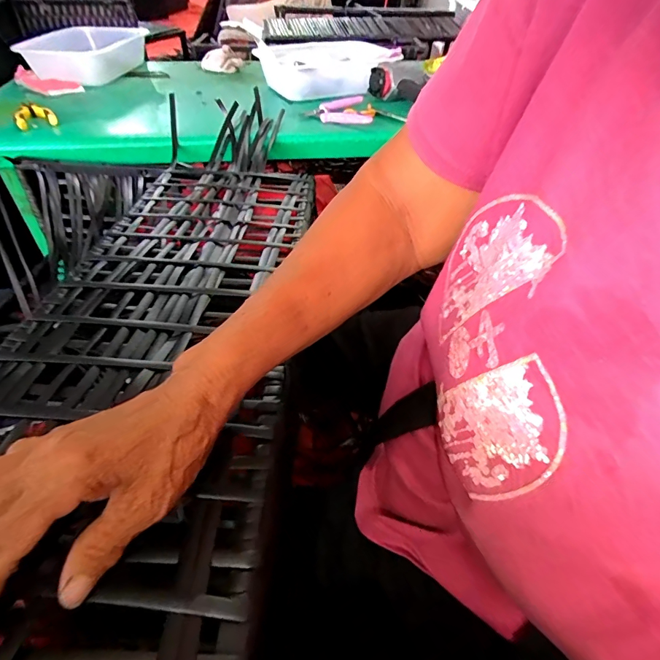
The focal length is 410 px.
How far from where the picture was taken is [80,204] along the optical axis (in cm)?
70.3

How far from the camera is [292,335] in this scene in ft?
0.881

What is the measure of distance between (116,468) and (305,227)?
408mm

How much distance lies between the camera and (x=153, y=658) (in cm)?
18.2

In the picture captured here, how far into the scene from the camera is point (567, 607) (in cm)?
19.1

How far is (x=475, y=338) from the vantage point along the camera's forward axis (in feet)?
0.676

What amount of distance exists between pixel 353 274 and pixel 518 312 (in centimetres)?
13.5

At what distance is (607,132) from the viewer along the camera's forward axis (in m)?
0.153

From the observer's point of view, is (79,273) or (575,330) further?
(79,273)

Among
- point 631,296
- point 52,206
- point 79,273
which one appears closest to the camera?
point 631,296

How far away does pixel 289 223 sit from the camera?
1.788 ft

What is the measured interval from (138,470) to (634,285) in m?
0.215

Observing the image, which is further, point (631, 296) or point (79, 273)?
point (79, 273)

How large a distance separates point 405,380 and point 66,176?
659 mm

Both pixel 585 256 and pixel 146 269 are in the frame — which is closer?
pixel 585 256

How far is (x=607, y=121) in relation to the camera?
153mm

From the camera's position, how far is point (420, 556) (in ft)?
0.988

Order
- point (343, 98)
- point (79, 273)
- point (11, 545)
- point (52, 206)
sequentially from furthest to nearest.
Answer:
point (343, 98) > point (52, 206) > point (79, 273) > point (11, 545)

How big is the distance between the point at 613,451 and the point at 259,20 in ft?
8.755

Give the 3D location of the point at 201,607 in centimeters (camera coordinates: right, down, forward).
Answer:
(-6.4, 13.6, 20.0)

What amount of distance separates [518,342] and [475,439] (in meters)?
0.066

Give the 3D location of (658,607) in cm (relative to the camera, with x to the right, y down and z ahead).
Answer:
(12.3, 10.4, 15.8)

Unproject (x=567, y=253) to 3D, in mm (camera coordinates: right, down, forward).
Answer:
(88, -29, 157)
